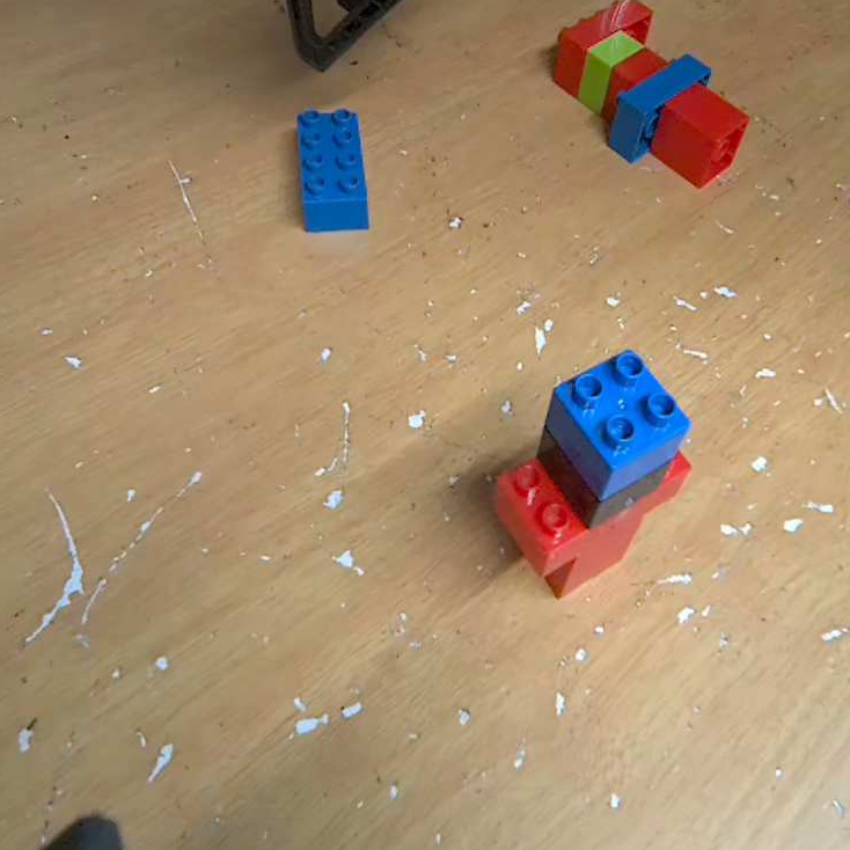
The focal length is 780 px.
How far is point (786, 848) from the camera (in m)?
0.27
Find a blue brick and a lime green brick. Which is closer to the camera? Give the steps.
Blue brick: pixel (618, 426), depth: about 23.4 cm
Lime green brick: pixel (618, 45), depth: about 45.3 cm
Depths: 23.4 < 45.3
Answer: blue brick
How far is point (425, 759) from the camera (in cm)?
27.0
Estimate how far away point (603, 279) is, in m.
0.40
